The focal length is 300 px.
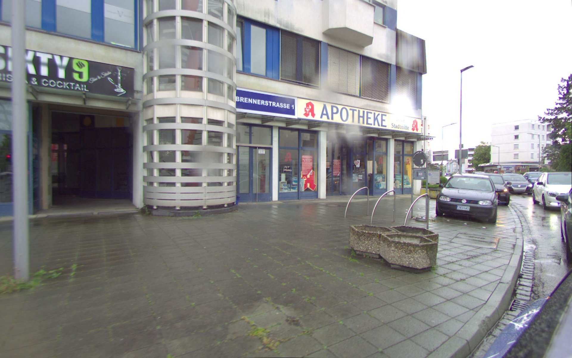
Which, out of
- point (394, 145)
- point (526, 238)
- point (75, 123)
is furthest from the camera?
point (394, 145)

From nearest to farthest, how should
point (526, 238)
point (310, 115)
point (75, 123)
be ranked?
point (526, 238) < point (310, 115) < point (75, 123)

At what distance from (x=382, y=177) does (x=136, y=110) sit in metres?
12.6

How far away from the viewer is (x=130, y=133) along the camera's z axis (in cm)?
1204

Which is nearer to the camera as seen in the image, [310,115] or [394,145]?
[310,115]

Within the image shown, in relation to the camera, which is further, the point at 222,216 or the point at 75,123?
the point at 75,123

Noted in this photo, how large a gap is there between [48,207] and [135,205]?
2.65 metres

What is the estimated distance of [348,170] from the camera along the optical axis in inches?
648

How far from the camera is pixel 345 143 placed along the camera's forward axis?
1969cm

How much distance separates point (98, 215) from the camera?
8.21m

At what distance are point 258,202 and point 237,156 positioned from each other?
1.91 meters

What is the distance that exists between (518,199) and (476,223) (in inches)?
409

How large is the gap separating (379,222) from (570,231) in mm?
3793

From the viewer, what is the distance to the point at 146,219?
7600 millimetres

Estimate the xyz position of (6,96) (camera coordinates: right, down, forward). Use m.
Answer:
(-7.31, -2.01, 7.85)

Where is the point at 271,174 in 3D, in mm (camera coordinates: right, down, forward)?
(-439, -64, 12314)

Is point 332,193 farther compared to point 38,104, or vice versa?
point 332,193

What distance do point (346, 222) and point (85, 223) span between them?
6409 millimetres

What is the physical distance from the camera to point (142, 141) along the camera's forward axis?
904 centimetres

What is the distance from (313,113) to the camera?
511 inches

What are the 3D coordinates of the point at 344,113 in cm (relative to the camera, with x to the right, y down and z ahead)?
(294, -283, 1403)

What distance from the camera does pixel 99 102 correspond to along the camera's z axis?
8.84m

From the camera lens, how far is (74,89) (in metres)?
7.65
